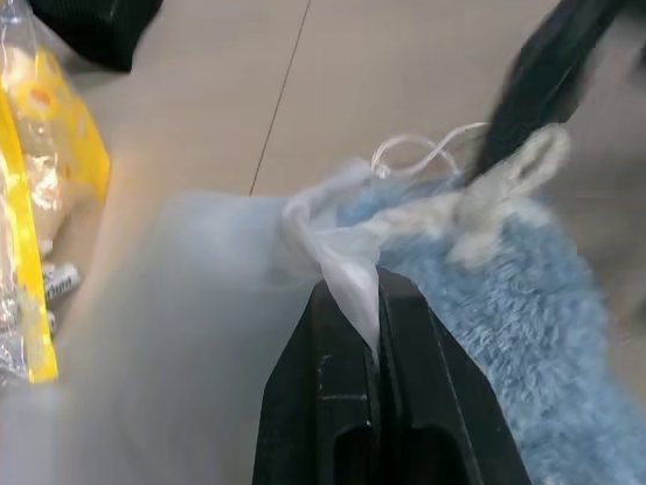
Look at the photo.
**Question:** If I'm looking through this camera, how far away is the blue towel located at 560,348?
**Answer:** 0.094 metres

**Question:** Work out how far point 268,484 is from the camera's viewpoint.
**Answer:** 0.053 metres

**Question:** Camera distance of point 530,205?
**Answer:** 0.103 metres

